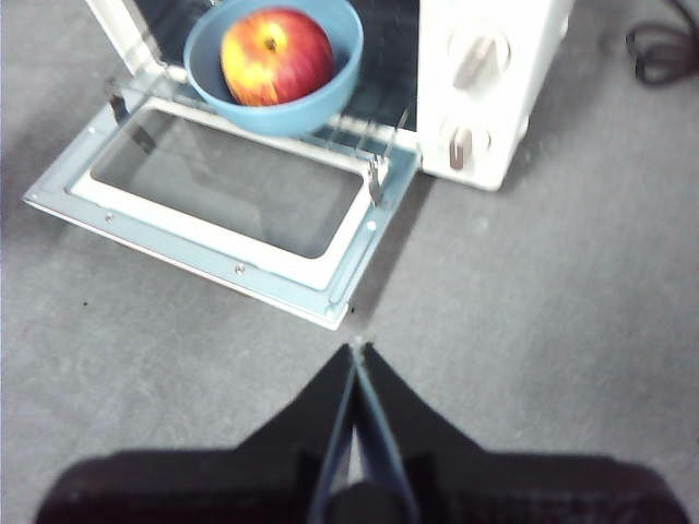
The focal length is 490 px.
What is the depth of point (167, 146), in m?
0.485
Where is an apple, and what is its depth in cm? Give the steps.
Location: (275, 51)
Opposite edges: (222, 69), (329, 42)
Span in the image = sqrt((329 - 222)**2 + (69 - 42)**2) = 110 px
Actual span ~ 7.2 cm
Distance = focal length * actual span / span in the image = 490 * 7.2 / 110 = 32.1 cm
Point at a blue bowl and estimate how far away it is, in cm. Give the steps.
Location: (292, 119)
Opposite edges: (186, 68), (358, 68)
Span in the image = 358 - 186 = 172 px
Actual span ~ 11.4 cm
Distance = focal length * actual span / span in the image = 490 * 11.4 / 172 = 32.5 cm
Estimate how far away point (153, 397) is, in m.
0.369
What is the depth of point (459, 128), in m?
0.345
